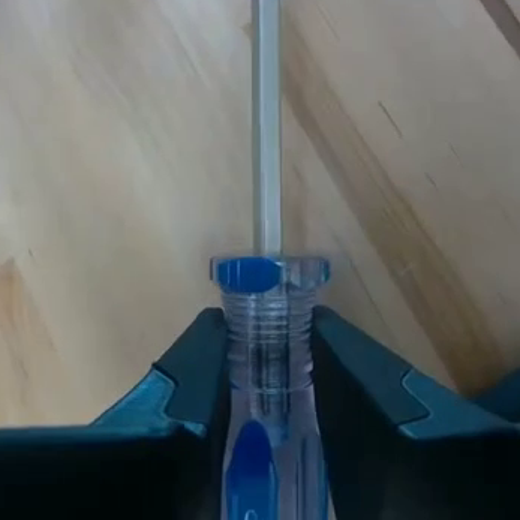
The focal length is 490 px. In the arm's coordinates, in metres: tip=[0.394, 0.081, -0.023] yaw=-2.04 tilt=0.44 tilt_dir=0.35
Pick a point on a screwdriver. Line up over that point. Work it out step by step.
Screwdriver: pixel (252, 340)
Going straight down, the gripper lands at: (289, 329)
Gap right in the image ~ -0.002 m
Gap up in the image ~ 0.002 m
Image right, in the arm's axes = (cos(yaw), sin(yaw)) = (cos(-2.04), sin(-2.04)) = (-0.452, -0.892)
Image up, in the arm's axes = (-sin(yaw), cos(yaw)) = (0.892, -0.452)
Move = gap right * image right + gap up * image up = -0.002 * (-0.452, -0.892) + 0.002 * (0.892, -0.452) = (0.003, 0.001) m
Target = tip + move = (0.394, 0.081) + (0.003, 0.001) = (0.397, 0.082) m
Length of the move = sqrt(0.003**2 + 0.001**2) = 0.003 m
Lined up already (within 0.02 m)? 0.003 < 0.02, so yes
